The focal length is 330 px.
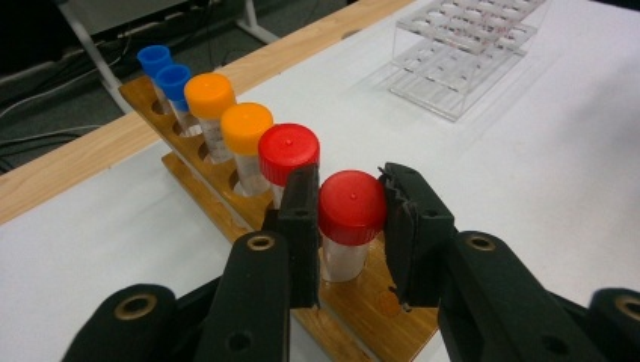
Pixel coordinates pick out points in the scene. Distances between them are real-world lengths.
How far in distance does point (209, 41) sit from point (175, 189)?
1.687 metres

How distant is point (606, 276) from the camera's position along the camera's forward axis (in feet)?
0.679

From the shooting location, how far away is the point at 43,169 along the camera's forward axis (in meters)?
0.329

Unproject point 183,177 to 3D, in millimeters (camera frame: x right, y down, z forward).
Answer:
(-110, -4, 263)

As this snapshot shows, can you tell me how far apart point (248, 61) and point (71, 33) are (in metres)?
1.803

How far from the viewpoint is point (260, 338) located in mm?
48

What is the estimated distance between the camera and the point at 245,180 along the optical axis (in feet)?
0.490

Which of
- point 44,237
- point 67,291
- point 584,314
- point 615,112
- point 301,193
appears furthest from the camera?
point 615,112

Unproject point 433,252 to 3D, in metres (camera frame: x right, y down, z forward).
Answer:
(0.026, 0.016, 0.076)

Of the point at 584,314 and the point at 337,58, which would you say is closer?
the point at 584,314

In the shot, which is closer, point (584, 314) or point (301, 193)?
point (584, 314)

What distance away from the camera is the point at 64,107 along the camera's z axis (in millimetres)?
1427

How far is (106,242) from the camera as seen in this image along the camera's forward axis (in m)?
0.247

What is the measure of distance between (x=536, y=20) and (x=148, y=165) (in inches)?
19.28

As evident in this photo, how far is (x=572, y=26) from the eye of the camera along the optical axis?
15.99 inches

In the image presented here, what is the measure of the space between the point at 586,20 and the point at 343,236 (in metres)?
0.511

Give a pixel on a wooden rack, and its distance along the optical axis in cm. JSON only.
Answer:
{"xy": [355, 300], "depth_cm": 12.2}

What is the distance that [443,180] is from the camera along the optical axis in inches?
10.43

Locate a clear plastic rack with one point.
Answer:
[459,61]
